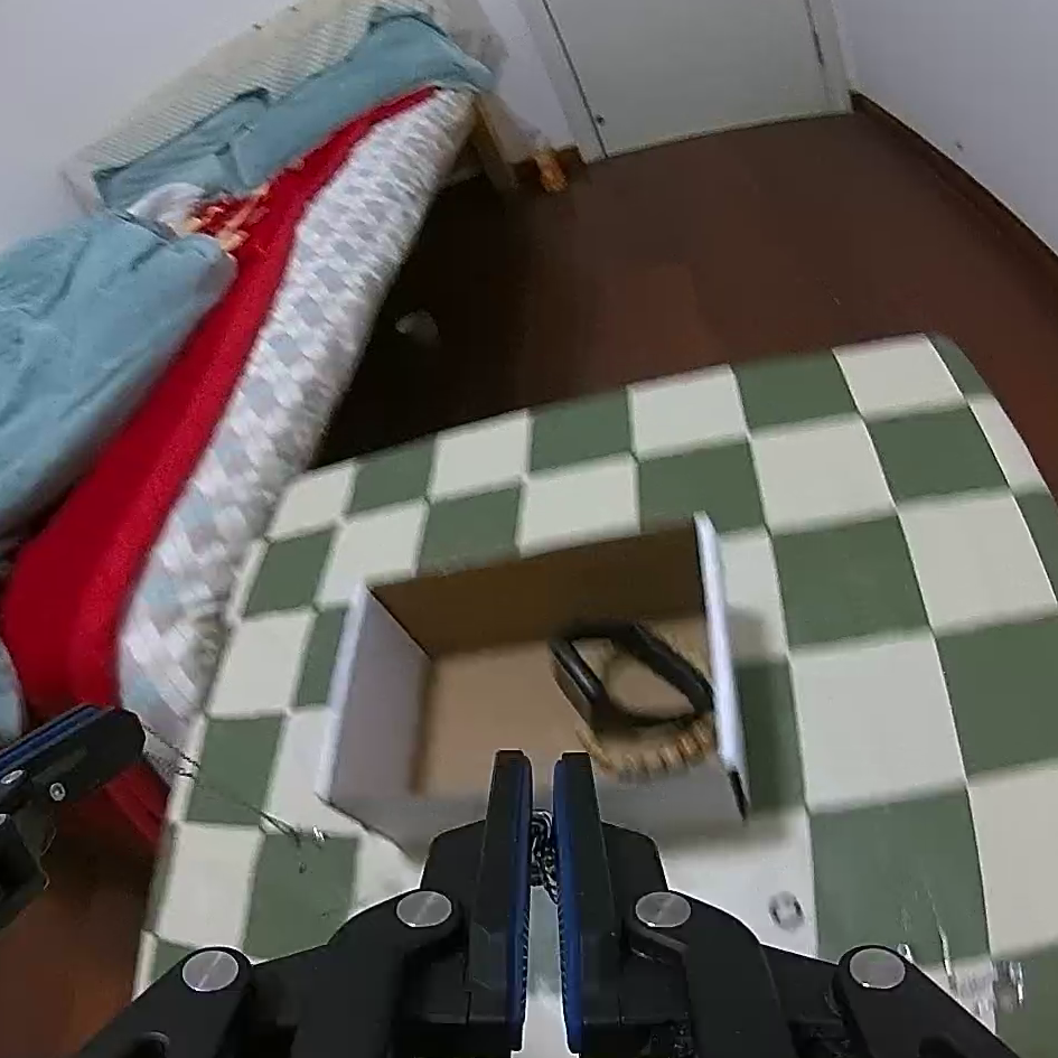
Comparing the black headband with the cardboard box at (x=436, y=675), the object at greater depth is the cardboard box.
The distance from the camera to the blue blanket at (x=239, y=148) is 1586mm.
